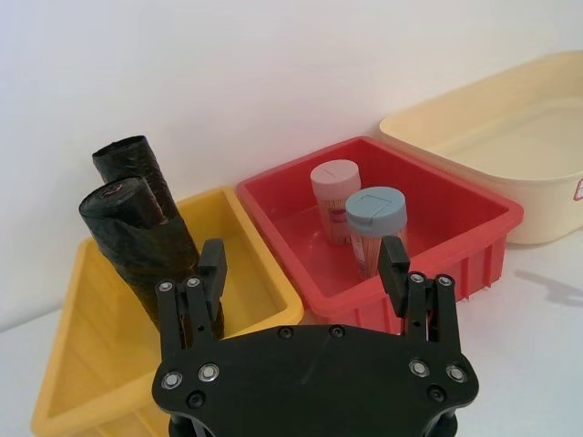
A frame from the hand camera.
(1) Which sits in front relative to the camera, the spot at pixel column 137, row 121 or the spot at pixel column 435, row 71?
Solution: spot at pixel column 137, row 121
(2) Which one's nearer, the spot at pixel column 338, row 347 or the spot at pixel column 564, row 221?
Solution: spot at pixel column 338, row 347
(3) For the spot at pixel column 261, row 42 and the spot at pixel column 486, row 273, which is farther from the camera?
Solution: spot at pixel column 261, row 42
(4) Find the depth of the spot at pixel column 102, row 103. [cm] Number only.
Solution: 34.1
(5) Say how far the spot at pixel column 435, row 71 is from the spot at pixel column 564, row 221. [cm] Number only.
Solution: 26.8
